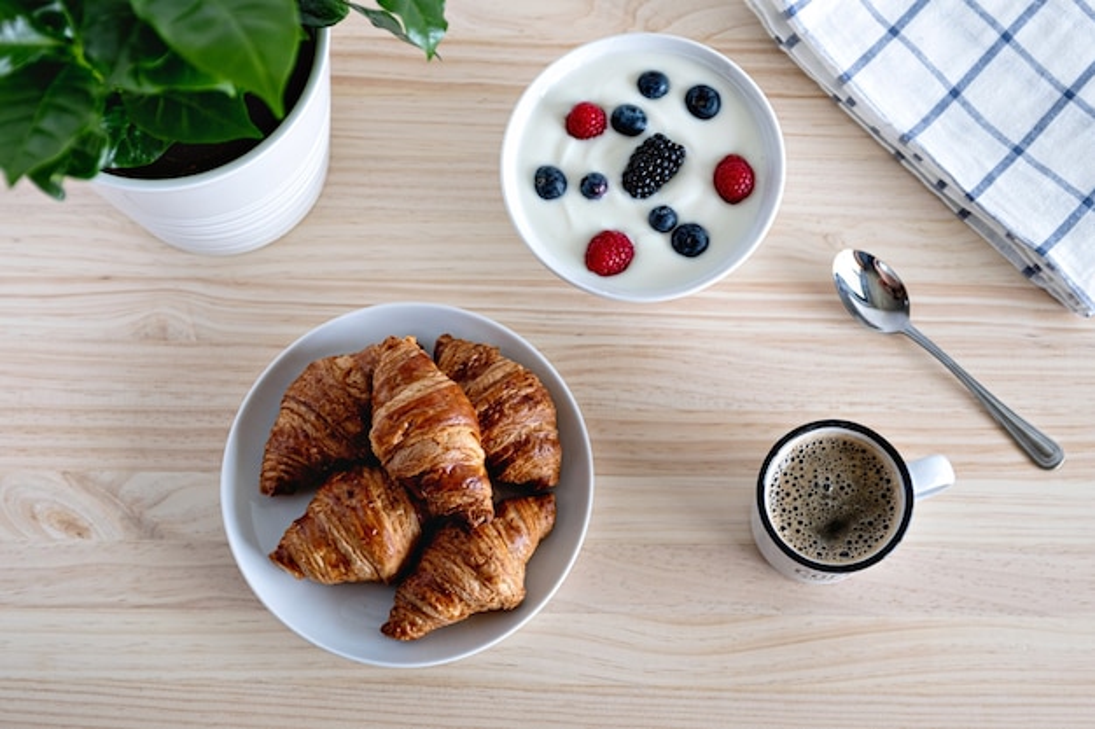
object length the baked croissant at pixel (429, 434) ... 9 cm
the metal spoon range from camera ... 81 cm
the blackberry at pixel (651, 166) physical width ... 2 cm
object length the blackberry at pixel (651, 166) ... 3 cm
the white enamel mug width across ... 7 cm
